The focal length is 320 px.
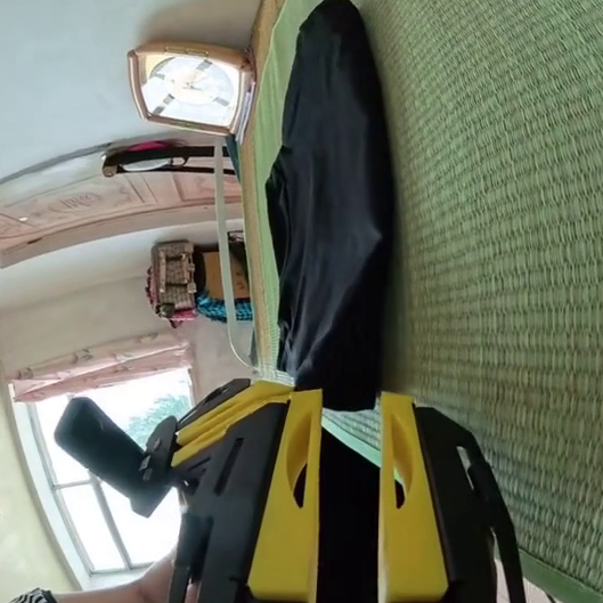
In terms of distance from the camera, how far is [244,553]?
5.3cm

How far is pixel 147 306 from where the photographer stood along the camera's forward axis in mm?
3400

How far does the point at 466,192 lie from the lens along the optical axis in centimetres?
16.7

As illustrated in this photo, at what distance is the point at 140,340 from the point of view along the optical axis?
3.325 m

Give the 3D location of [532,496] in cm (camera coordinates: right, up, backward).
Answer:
(10.9, -8.4, -10.3)

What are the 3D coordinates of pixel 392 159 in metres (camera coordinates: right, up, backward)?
(0.069, 0.120, -0.250)

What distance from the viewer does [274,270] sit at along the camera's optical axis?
723 millimetres

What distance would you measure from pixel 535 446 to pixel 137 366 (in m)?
3.784

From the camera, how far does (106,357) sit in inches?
126.19

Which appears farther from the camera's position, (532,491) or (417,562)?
(532,491)

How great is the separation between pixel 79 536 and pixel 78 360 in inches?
96.99

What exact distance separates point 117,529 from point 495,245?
15.930 feet

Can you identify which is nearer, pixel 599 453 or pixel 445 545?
pixel 445 545

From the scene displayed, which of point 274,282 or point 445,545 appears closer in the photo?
point 445,545

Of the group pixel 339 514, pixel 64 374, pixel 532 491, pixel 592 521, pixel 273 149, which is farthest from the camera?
pixel 64 374

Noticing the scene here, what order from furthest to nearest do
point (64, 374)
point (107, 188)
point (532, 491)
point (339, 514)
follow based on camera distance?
1. point (64, 374)
2. point (107, 188)
3. point (339, 514)
4. point (532, 491)

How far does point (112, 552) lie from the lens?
3.048 metres

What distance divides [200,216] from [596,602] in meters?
2.756

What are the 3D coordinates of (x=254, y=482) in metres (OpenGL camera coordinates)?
(-0.013, -0.045, -0.073)

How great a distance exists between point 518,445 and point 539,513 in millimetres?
36

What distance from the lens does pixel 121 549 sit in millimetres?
3051

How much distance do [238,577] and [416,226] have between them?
22.5 cm

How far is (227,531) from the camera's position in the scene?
0.195 feet
